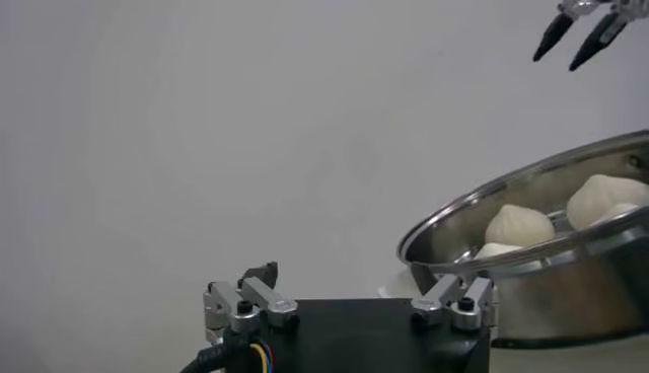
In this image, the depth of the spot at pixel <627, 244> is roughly 20.2cm.
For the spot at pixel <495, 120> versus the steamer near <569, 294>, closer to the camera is the steamer near <569, 294>.
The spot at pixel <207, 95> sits 65.9cm from the camera.
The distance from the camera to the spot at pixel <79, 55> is 65.2cm.
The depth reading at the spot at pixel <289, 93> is 66.1cm.
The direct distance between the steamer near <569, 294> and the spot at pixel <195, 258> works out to 61.8cm.
